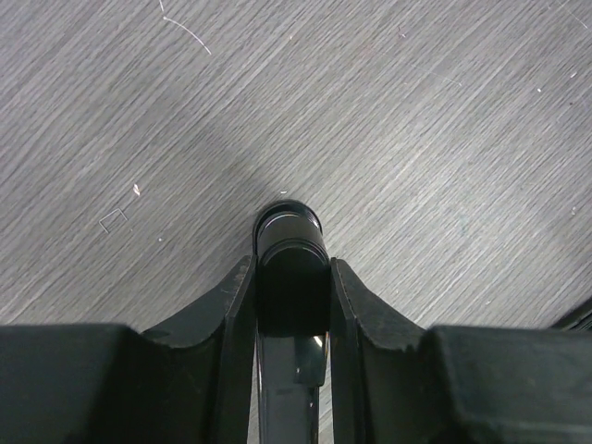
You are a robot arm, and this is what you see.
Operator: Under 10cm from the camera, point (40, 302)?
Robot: no
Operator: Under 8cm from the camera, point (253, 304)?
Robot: no
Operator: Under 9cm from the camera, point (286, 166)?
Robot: no
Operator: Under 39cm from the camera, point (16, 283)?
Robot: yes
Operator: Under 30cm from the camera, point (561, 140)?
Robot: yes
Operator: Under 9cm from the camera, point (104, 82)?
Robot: no
